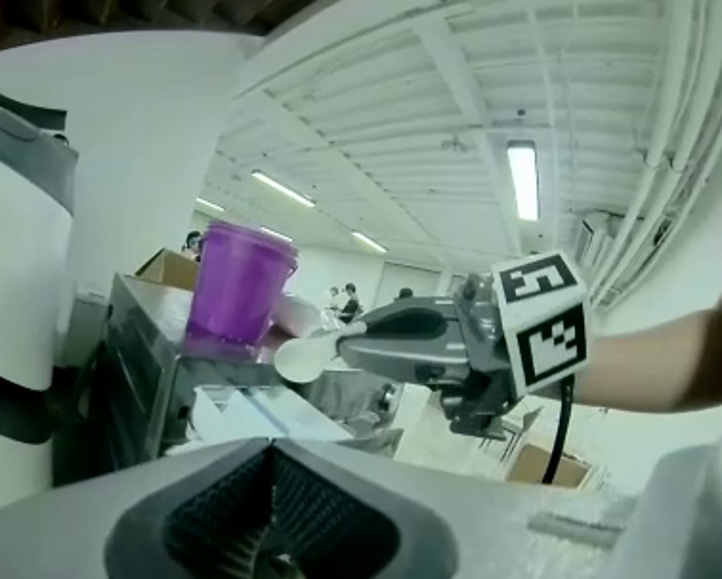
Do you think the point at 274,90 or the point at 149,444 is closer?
the point at 149,444

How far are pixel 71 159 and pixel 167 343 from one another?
34.1cm

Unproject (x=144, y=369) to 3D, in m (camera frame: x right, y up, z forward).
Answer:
(-0.274, -0.108, 0.294)

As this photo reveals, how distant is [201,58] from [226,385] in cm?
192.4

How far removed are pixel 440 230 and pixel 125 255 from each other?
4.57 metres

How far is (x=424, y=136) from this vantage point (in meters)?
2.58

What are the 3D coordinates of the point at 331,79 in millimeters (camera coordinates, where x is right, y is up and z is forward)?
(-137, 1675, 2039)

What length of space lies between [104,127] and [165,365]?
1.54 m

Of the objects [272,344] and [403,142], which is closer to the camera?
[272,344]

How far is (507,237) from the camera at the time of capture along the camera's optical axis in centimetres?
427.3

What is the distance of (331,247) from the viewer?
18.845 ft

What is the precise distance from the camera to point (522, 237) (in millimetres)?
3774

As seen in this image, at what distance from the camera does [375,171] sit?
3.49 metres

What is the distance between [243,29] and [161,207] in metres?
1.26

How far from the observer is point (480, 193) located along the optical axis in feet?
11.00

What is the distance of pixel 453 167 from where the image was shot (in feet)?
9.69

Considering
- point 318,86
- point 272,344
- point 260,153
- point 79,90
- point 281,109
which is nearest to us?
point 272,344

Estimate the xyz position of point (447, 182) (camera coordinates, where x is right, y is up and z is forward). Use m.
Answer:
(1.021, 1.194, 3.301)

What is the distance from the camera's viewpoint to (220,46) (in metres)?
1.33

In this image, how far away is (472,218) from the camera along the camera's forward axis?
4076 mm

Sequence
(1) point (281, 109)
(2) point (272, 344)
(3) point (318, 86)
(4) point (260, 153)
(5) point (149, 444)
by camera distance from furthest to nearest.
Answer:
(4) point (260, 153), (1) point (281, 109), (3) point (318, 86), (2) point (272, 344), (5) point (149, 444)

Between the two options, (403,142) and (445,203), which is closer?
(403,142)

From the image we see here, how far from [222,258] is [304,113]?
9.116ft
